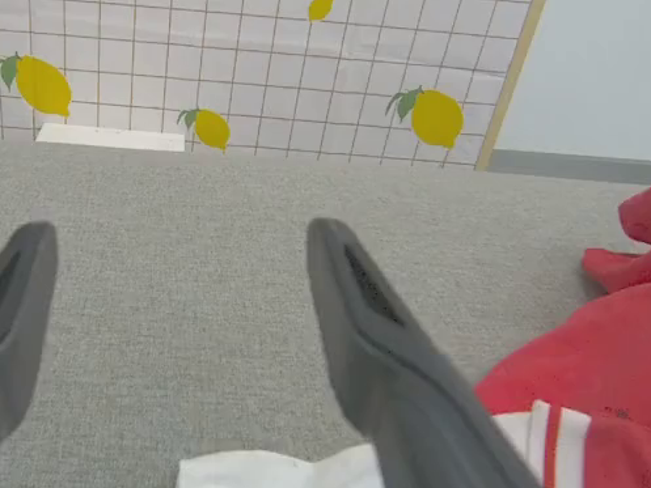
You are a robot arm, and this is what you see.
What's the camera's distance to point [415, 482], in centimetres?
7.2 centimetres

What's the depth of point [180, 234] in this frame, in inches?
13.4 inches

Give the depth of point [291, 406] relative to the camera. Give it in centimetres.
26.1 centimetres

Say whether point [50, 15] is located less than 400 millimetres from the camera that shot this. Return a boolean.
false

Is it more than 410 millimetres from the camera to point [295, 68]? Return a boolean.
true

